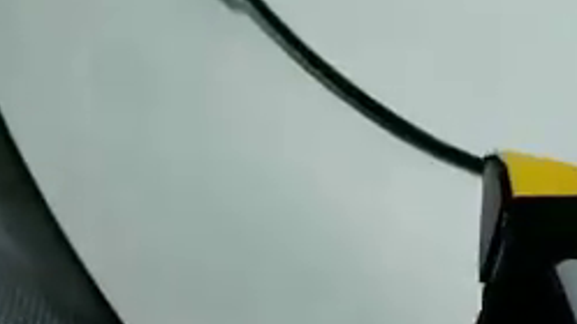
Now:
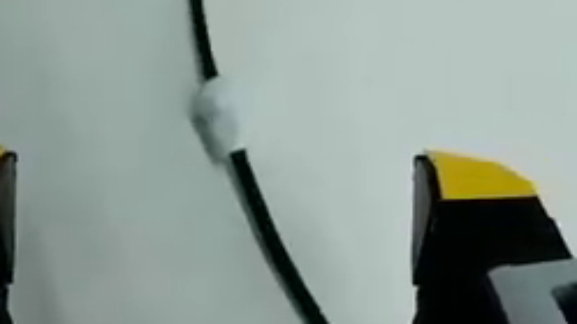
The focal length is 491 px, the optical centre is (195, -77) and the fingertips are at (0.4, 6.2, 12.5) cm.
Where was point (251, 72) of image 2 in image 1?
out of view
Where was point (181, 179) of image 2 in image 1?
[209, 32]
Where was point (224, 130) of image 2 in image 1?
out of view
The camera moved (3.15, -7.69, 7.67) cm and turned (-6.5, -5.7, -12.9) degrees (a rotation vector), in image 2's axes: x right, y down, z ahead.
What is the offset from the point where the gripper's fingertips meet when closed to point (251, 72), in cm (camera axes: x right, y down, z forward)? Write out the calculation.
Match in image 1: out of view, so can't triangulate
Estimated depth: about 21.6 cm
Right of the camera: about 2.5 cm
Down from the camera: about 6.8 cm
Offset = (right, down, depth) - fingertips = (2.5, 6.8, 21.6) - (0.4, 6.2, 12.5) = (2.1, 0.6, 9.1) cm
If I closed now, would that point be between the fingertips? no
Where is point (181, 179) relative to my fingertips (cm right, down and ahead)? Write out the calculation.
Match in image 1: (209, 32)
Lens distortion: too large to triangulate
Estimated depth: about 18.5 cm
Right of the camera: about -0.6 cm
Down from the camera: about 10.7 cm
Offset = (right, down, depth) - fingertips = (-0.6, 10.7, 18.5) - (0.4, 6.2, 12.5) = (-1.0, 4.5, 6.0) cm
If I closed now, would that point be between the fingertips? no
